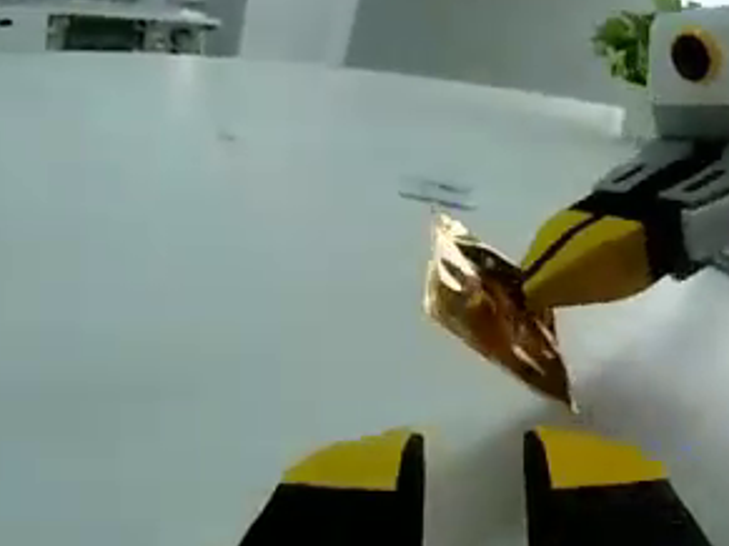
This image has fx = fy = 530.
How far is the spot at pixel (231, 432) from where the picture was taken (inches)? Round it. roughly 7in
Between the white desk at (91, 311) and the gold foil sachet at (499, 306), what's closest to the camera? the gold foil sachet
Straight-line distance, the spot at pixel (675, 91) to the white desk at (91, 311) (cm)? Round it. roughly 29cm
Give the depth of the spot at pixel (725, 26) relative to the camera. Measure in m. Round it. roughly 0.17m
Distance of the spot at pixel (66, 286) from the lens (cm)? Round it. roughly 23cm
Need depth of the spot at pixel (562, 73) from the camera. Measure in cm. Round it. roughly 253cm
